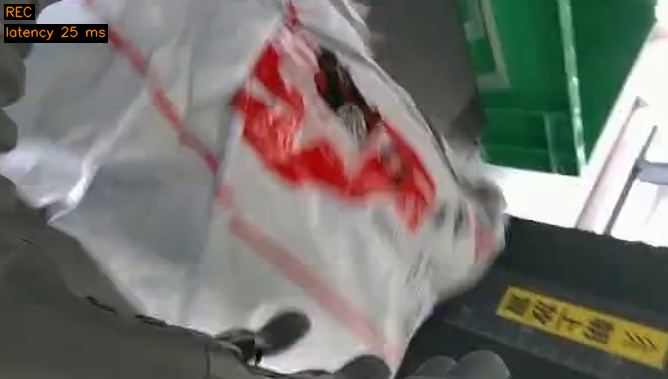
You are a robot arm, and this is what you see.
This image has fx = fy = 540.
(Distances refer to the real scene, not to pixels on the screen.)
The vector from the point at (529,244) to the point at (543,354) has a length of 7.8 centimeters.
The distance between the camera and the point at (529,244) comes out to 33.7 centimeters.
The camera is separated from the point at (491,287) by 32.6 centimeters.
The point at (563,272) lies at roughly 31.4 centimeters from the camera.
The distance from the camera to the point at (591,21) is 65.4 centimeters.
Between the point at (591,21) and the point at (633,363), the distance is 51.8 centimeters.
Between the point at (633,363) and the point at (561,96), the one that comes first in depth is the point at (633,363).
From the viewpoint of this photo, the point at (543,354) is 28.4 centimeters away.
